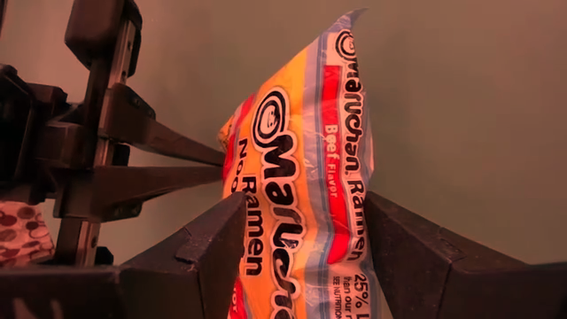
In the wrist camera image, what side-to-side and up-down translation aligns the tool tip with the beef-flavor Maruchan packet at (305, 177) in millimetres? It needs 3 mm left and 15 mm up.
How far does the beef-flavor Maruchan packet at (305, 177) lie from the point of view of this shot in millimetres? It's about 99 mm away.
